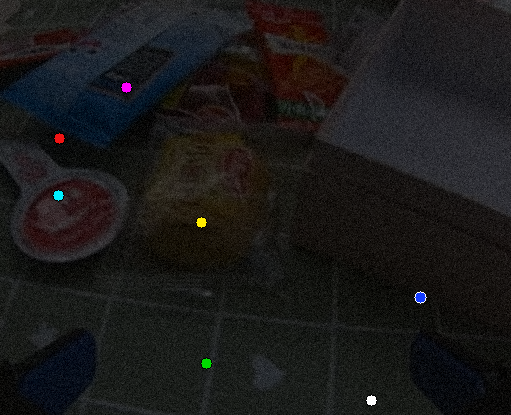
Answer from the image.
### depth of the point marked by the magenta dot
Around 253 millimetres

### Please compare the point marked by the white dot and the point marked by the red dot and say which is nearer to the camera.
The point marked by the white dot

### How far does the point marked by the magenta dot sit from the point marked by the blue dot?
Around 186 millimetres

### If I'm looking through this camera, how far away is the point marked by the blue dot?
Around 212 millimetres

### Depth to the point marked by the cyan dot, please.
Around 233 millimetres

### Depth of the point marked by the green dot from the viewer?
Around 194 millimetres

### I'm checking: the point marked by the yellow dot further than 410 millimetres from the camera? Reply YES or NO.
NO

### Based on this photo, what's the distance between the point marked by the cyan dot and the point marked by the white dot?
Around 178 millimetres

